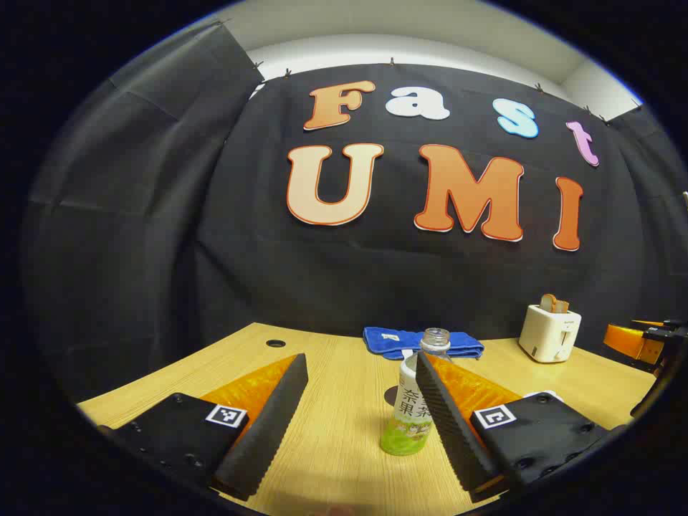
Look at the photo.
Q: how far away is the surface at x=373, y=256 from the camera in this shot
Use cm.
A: Approx. 66.4cm
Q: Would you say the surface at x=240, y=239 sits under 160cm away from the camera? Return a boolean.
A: True
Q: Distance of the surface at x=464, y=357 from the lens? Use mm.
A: Approx. 506mm
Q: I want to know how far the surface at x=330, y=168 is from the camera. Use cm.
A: Approx. 68.0cm
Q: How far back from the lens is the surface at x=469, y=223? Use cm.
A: Approx. 60.1cm
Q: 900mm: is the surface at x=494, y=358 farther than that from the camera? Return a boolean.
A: False
